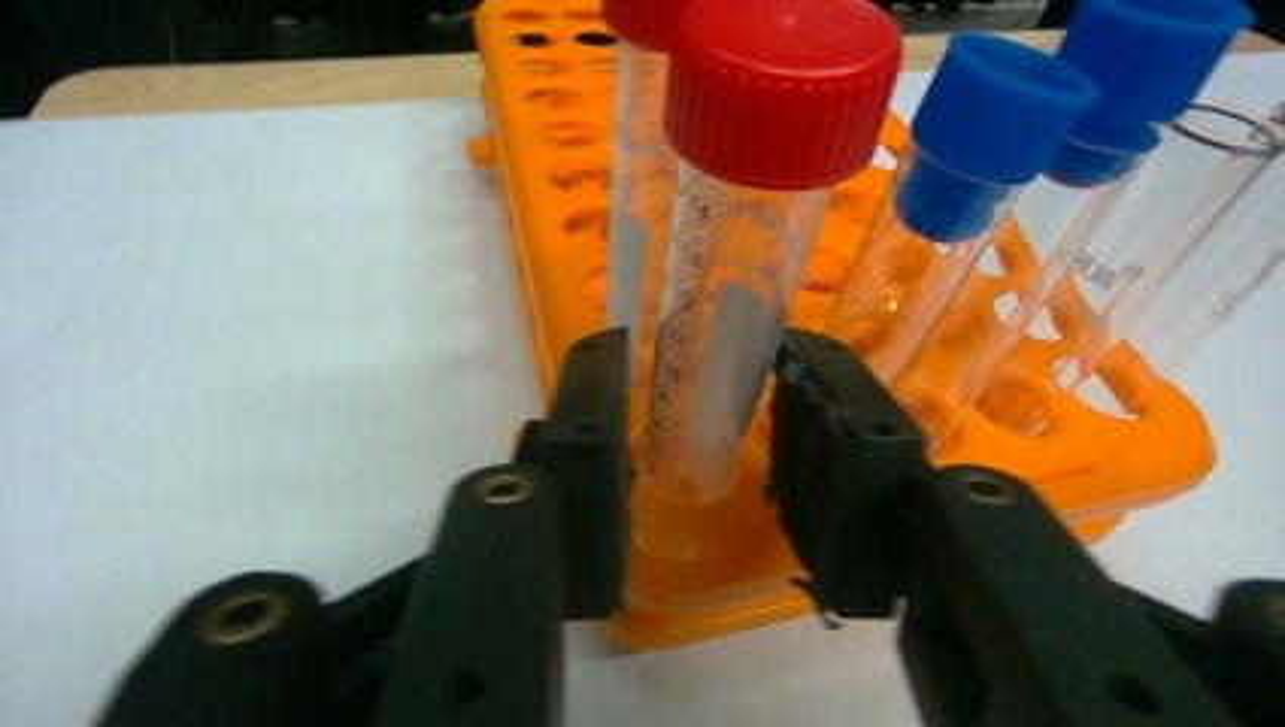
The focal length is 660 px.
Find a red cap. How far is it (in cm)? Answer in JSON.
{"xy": [783, 65], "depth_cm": 5.1}
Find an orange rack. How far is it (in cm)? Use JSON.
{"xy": [1107, 461], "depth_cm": 12.2}
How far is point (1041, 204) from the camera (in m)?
0.085
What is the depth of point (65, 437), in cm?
16.2
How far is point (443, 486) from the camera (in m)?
0.161
